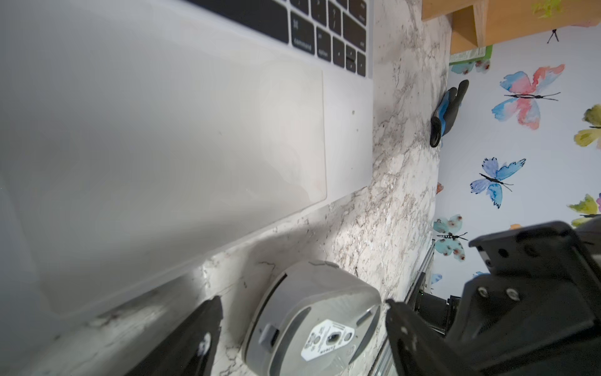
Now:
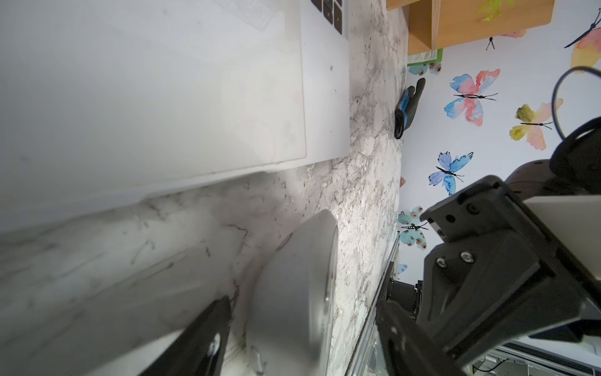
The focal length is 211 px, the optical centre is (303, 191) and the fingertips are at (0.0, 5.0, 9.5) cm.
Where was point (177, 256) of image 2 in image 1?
[224, 291]
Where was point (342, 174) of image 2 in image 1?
[365, 198]
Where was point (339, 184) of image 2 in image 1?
[361, 209]
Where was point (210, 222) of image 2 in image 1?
[247, 263]
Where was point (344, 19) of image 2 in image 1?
[369, 61]
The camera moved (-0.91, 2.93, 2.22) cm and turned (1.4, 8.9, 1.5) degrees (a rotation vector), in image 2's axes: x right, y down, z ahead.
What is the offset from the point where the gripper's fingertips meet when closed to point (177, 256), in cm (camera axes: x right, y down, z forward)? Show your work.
In image 1: (224, 291)
Lens distortion: small, but non-square pixels can throw off triangulation
Depth ≈ 7.9 cm
Right of the camera = (x − centre x) × depth / focal length = (177 − 303) × 7.9 / 211 = -4.7 cm
Down from the camera = (y − centre y) × depth / focal length = (256 − 191) × 7.9 / 211 = 2.4 cm
Offset = (right, down, depth) − fingertips = (-4.7, 2.4, 7.9) − (0.0, 5.0, 9.5) = (-4.7, -2.6, -1.6) cm
Would the fingertips close on that exact spot? no
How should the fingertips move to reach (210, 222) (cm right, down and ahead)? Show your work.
In image 1: (247, 263)
Lens distortion: small, but non-square pixels can throw off triangulation
Depth ≈ 9.0 cm
Right of the camera = (x − centre x) × depth / focal length = (210 − 303) × 9.0 / 211 = -4.0 cm
Down from the camera = (y − centre y) × depth / focal length = (222 − 191) × 9.0 / 211 = 1.3 cm
Offset = (right, down, depth) − fingertips = (-4.0, 1.3, 9.0) − (0.0, 5.0, 9.5) = (-4.0, -3.7, -0.5) cm
Would the fingertips close on that exact spot? no
